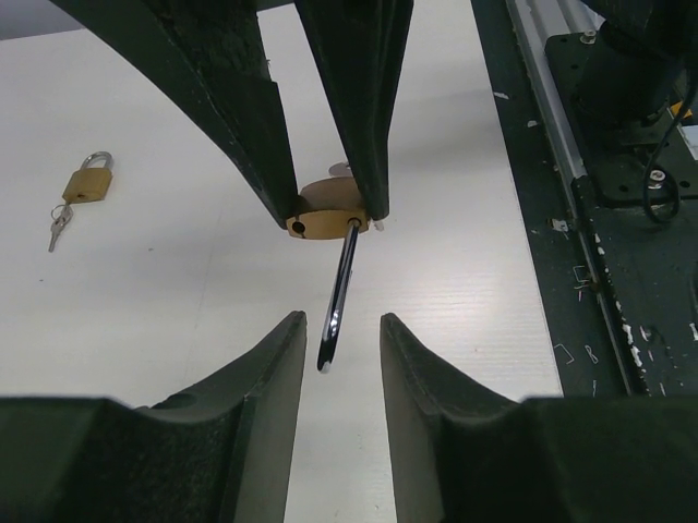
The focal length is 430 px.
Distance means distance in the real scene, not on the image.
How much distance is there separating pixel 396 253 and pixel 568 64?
0.788ft

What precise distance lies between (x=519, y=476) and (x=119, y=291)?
1.148 feet

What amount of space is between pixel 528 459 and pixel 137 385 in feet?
0.991

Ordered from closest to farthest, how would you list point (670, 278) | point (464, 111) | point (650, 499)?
point (650, 499)
point (670, 278)
point (464, 111)

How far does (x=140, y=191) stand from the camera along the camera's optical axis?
1.255ft

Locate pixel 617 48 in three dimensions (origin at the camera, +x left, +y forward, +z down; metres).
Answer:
(-0.183, 0.288, -0.151)

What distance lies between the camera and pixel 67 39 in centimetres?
54.8

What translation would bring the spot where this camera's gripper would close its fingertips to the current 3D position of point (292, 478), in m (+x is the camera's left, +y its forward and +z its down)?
(0.030, 0.093, 0.103)

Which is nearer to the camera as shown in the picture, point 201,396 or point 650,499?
point 650,499

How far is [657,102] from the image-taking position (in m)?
0.306

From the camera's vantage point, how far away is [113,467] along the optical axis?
0.037 m

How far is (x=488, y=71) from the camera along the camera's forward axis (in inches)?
16.61

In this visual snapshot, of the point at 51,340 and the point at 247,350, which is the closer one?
the point at 247,350

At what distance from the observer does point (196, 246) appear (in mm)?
340

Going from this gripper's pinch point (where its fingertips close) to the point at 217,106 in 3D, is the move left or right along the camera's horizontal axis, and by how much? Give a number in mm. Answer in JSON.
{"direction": "left", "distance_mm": 33}

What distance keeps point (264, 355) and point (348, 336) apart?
0.183 meters

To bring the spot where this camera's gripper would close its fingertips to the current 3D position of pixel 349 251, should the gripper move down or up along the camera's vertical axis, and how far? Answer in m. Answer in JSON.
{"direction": "up", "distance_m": 0.024}

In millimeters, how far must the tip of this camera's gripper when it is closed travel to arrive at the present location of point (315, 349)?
138

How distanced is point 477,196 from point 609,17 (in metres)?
0.139

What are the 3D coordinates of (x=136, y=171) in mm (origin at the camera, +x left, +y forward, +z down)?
(202, 396, -91)

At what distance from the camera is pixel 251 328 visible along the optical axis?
29.5 centimetres

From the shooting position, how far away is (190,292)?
1.044ft

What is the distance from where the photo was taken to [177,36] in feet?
0.325

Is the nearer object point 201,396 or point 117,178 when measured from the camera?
point 201,396

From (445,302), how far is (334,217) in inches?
6.22

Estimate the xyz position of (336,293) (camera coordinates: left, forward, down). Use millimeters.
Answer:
(4, 122, 7)

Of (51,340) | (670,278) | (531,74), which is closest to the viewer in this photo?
(670,278)
